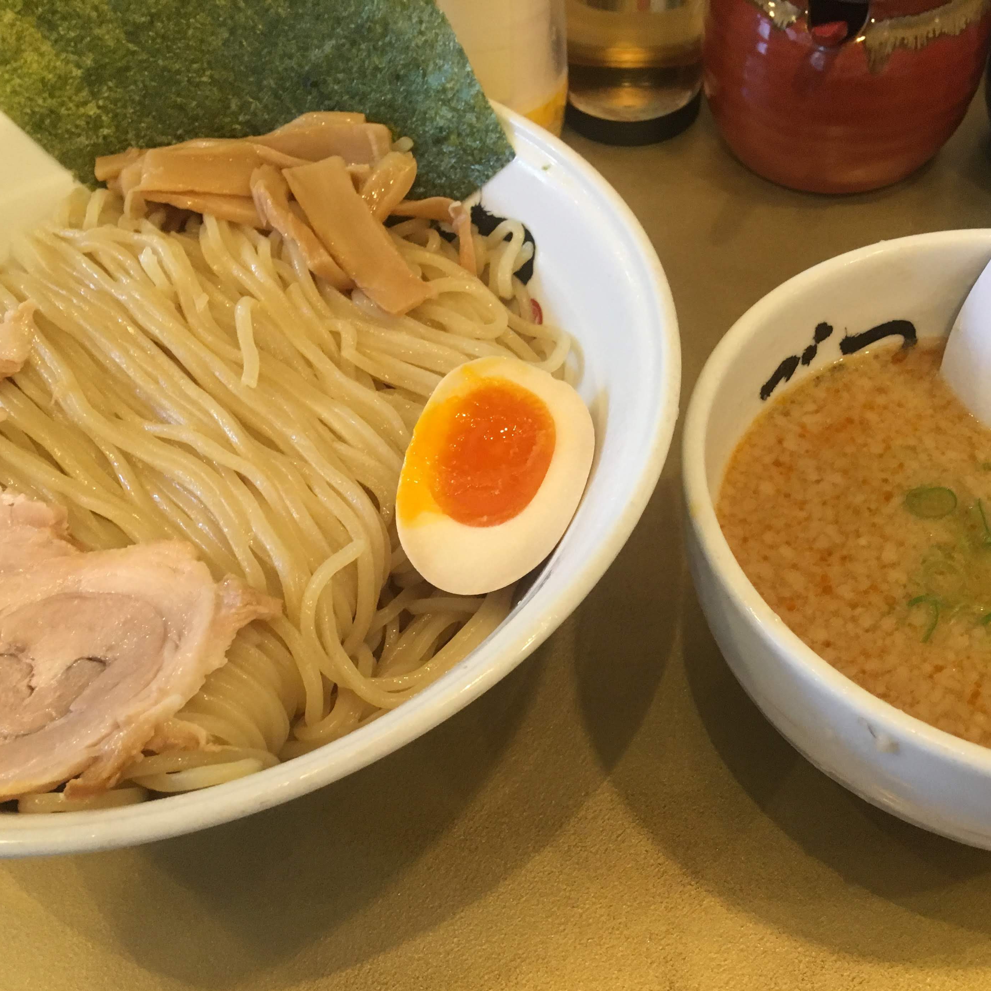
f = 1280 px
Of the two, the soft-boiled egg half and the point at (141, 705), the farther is the soft-boiled egg half.
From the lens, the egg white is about 276 mm away.
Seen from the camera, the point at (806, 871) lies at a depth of 279 mm.
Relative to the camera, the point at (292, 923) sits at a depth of 273 mm.
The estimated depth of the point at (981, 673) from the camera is 260 mm.
